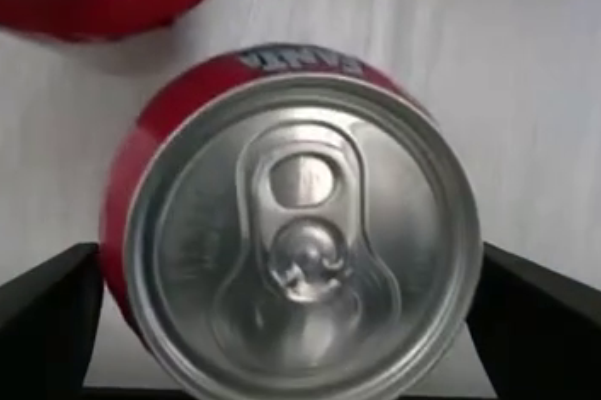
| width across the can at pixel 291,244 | 5.3 centimeters |
